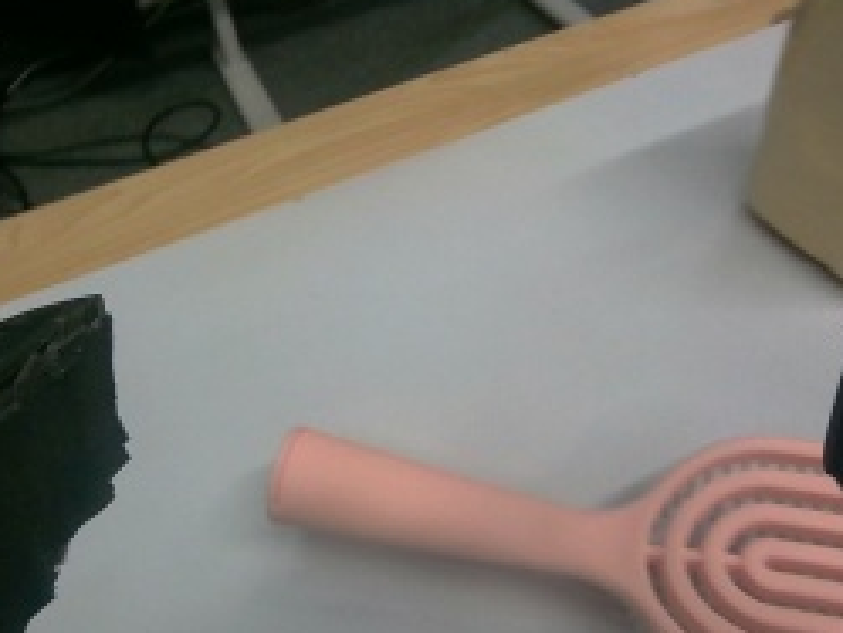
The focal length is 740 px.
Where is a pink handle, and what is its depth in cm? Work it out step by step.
Pixel: (350, 492)
Edges: (274, 471), (614, 548)
Size in pixels = √((614 - 274)² + (548 - 471)²) = 349 px
Actual size ≈ 9.9 cm
Depth = focal length · actual size / size in pixels = 740 · 9.9 / 349 = 21.0 cm
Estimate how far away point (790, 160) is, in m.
0.28
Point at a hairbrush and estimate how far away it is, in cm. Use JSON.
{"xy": [739, 556], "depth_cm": 19.2}
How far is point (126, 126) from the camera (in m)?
1.57
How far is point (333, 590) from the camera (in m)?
0.23
